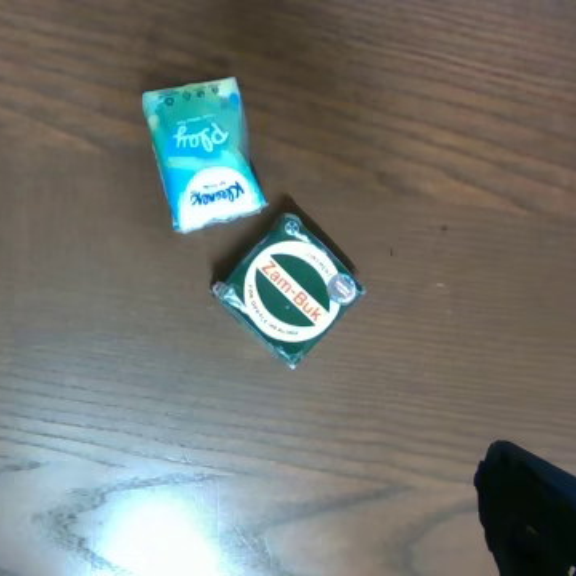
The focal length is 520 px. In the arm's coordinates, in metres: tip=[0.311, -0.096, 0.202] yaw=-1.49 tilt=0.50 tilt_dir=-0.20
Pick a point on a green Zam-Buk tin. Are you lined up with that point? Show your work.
Green Zam-Buk tin: at (288, 293)
Going straight down, the gripper lands at: (168, 353)
Gap right in the image ≈ 0.065 m
Gap up in the image ≈ 0.036 m
Image right, in the arm's axes = (cos(yaw), sin(yaw)) = (cos(-1.49), sin(-1.49)) = (0.081, -0.997)
Image up, in the arm's axes = (-sin(yaw), cos(yaw)) = (0.997, 0.081)
Move = gap right × image right + gap up × image up = 0.065 × (0.081, -0.997) + 0.036 × (0.997, 0.081) = (0.041, -0.062) m
Goal = tip + move = (0.311, -0.096) + (0.041, -0.062) = (0.352, -0.158) m
Length of the move = √(0.041² + (-0.062)²) = 0.074 m
Lined up (within 0.02 m)? 0.074 ≥ 0.02, so no
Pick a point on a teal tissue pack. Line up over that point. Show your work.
Teal tissue pack: at (196, 111)
Going straight down, the gripper lands at: (168, 353)
Gap right in the image ≈ 0.011 m
Gap up in the image ≈ 0.132 m
Image right, in the arm's axes = (cos(yaw), sin(yaw)) = (cos(-1.49), sin(-1.49)) = (0.081, -0.997)
Image up, in the arm's axes = (-sin(yaw), cos(yaw)) = (0.997, 0.081)
Move = gap right × image right + gap up × image up = 0.011 × (0.081, -0.997) + 0.132 × (0.997, 0.081) = (0.132, 0.000) m
Goal = tip + move = (0.311, -0.096) + (0.132, 0.000) = (0.443, -0.096) m
Length of the move = √(0.132² + 0.000²) = 0.132 m
Lined up already (within 0.02 m)? 0.132 ≥ 0.02, so no
